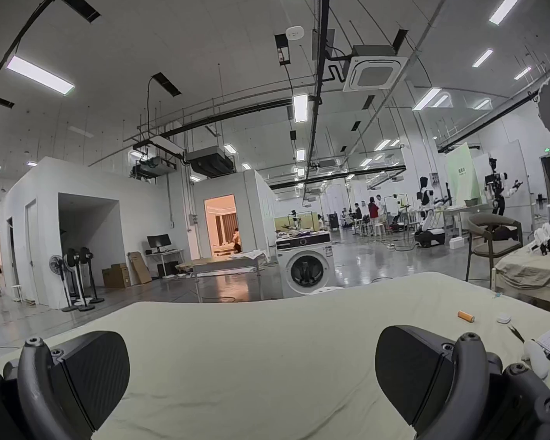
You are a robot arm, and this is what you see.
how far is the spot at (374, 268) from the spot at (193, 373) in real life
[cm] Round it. approx 377 cm
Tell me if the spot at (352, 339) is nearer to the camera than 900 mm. Yep
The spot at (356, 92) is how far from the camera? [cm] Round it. Maybe 685 cm.
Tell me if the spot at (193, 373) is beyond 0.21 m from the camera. Yep
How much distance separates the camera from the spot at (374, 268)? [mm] The spot at (374, 268) sits about 3673 mm away.
